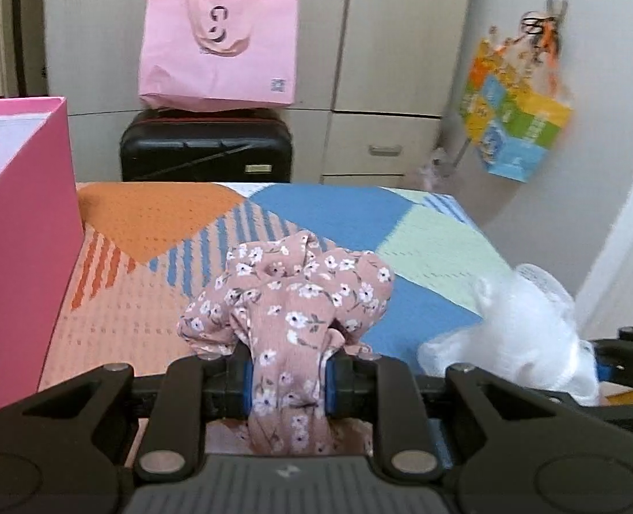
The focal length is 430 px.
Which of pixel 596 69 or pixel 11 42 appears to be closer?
pixel 596 69

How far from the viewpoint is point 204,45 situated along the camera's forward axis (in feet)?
2.47

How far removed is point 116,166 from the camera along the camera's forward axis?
3.153 feet

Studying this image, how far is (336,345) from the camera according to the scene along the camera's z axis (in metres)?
0.12

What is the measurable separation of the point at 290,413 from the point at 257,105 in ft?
2.60

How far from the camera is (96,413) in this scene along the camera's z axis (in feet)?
0.23

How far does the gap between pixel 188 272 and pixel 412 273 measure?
16.1 centimetres

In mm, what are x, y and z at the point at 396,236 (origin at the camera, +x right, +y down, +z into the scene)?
(66, -17, 351)

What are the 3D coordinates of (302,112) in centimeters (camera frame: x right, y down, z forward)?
(-3.2, -36.0, 102.9)

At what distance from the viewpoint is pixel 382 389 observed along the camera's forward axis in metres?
0.09

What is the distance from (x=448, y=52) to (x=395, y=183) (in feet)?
1.37

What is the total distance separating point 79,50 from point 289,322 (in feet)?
3.11

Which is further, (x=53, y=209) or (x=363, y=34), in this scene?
(x=363, y=34)

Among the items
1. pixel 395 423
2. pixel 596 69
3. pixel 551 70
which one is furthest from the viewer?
pixel 551 70

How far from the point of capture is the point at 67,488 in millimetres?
48

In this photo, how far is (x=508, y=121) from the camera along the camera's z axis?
29.12 inches

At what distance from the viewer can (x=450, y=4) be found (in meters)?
0.94
